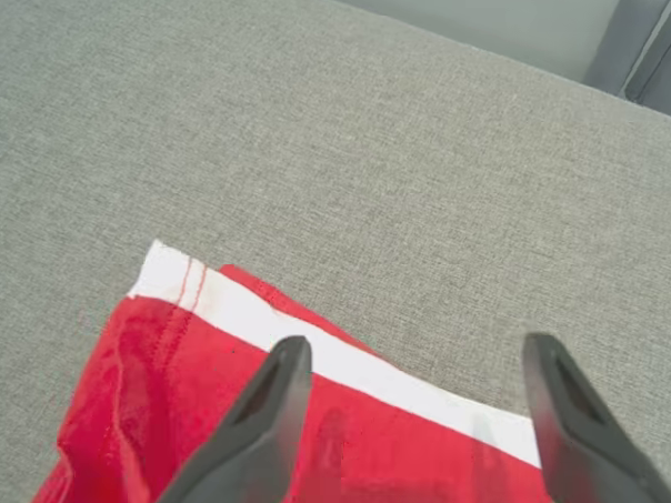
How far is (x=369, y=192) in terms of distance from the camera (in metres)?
0.264

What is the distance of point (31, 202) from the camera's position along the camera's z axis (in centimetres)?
27.1

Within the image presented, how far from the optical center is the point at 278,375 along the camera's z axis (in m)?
0.092

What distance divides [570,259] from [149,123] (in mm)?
214

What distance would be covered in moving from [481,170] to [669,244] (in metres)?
0.096

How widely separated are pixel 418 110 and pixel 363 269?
9.8 cm

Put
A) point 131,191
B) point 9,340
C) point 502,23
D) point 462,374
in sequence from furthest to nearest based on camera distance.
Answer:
point 502,23 → point 131,191 → point 9,340 → point 462,374

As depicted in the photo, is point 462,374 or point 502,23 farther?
point 502,23

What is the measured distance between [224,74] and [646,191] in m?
0.224

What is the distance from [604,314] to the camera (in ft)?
0.753

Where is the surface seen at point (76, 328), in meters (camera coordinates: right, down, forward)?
(-0.109, 0.033, 0.241)

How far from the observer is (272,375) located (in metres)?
0.093

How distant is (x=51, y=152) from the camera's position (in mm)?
283

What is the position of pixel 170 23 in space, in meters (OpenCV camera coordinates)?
(-0.090, -0.125, 0.324)

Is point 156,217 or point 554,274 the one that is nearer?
point 554,274

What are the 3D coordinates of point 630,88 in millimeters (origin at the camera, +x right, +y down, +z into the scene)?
(334, -186, 606)

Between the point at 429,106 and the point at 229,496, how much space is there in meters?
0.254

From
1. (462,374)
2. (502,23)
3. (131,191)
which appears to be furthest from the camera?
(502,23)

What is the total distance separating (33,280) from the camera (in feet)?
0.830

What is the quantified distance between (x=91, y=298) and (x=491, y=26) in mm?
541

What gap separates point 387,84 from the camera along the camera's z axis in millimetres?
300

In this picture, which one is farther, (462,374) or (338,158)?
(338,158)

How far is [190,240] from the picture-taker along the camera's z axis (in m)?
0.256
